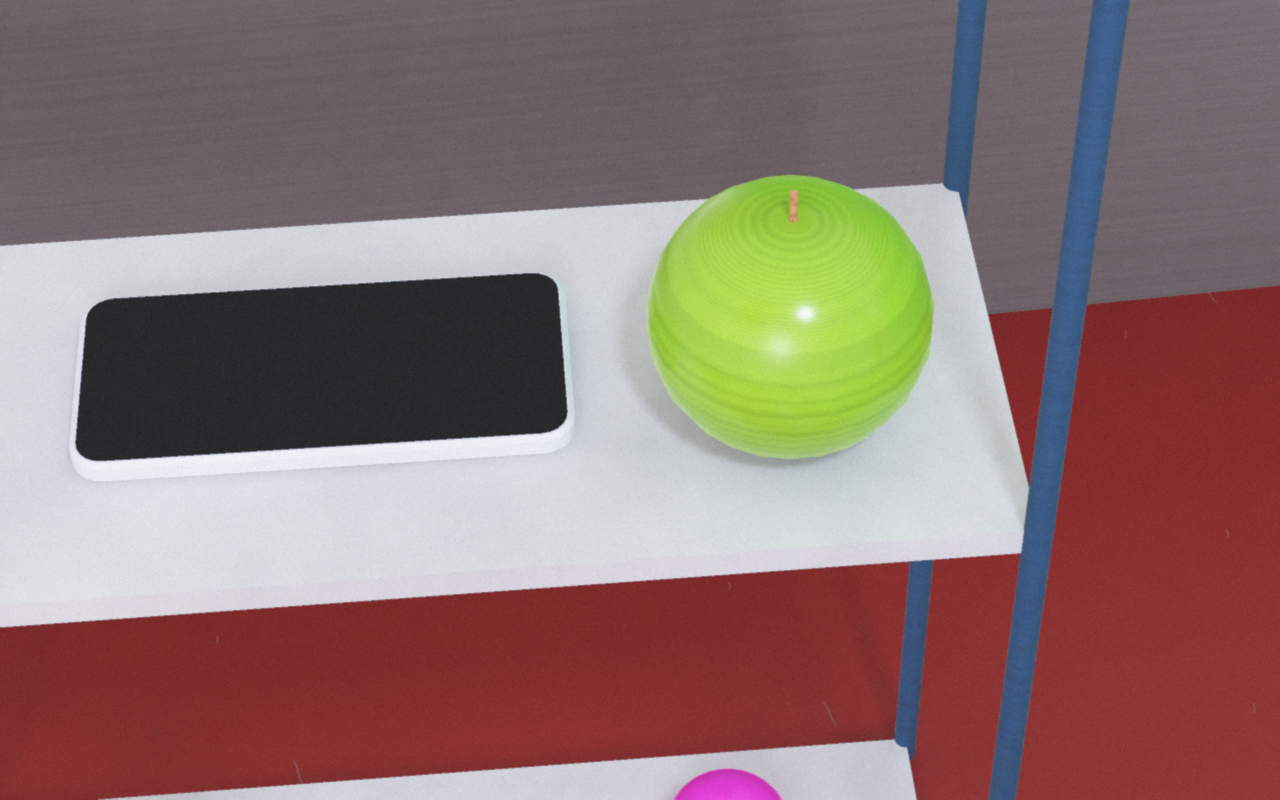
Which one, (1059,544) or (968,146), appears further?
(1059,544)

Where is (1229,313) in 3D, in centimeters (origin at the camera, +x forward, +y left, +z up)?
(132.2, -27.7, 4.1)

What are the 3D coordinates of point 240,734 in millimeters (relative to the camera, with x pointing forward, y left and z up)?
(1162, 165, -138)

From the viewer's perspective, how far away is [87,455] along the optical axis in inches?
32.82

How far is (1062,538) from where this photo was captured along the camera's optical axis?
1.228 meters

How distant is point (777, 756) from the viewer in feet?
3.735

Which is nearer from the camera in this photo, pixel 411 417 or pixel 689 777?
pixel 411 417

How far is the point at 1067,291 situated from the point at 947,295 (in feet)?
0.474

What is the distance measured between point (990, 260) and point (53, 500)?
58.1 centimetres

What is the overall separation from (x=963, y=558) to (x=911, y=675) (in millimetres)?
126

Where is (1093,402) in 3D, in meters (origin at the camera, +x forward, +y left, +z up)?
(1.284, -0.207, -0.001)

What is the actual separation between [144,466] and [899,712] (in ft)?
1.313

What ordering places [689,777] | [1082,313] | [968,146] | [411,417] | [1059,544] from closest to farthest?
[1082,313], [411,417], [968,146], [689,777], [1059,544]

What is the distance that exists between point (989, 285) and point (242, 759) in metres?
0.413

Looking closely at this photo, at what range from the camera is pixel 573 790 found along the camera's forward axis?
1.128 metres

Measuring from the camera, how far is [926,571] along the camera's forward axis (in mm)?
1060

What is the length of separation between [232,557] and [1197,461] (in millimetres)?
575

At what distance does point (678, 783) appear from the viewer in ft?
3.707

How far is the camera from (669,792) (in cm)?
112.7

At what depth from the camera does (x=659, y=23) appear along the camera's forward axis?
3.847 feet

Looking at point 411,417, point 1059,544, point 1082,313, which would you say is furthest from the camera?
point 1059,544

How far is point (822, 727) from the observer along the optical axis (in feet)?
3.806

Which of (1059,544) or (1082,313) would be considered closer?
(1082,313)
